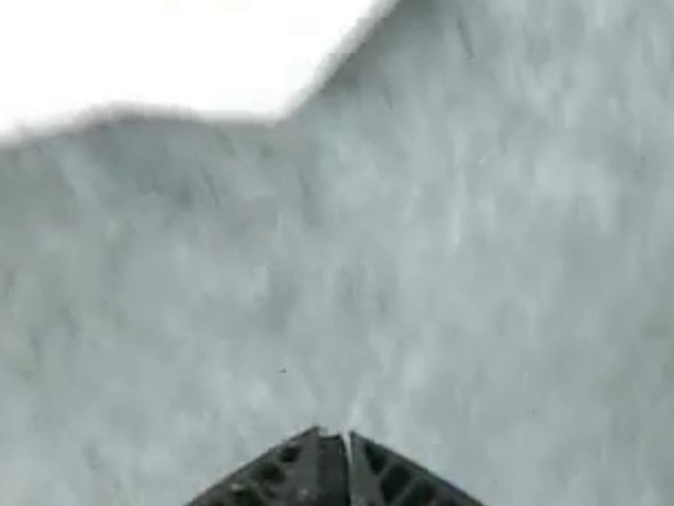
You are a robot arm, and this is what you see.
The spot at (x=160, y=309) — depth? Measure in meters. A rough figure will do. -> About 0.22 m
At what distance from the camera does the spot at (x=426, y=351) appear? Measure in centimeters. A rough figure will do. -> About 23 cm
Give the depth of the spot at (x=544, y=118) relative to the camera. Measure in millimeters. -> About 221 mm
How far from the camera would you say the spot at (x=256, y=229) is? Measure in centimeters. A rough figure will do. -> About 22 cm
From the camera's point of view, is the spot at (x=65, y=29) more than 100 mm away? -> Yes
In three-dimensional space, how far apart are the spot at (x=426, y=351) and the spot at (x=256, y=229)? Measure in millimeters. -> About 47 mm
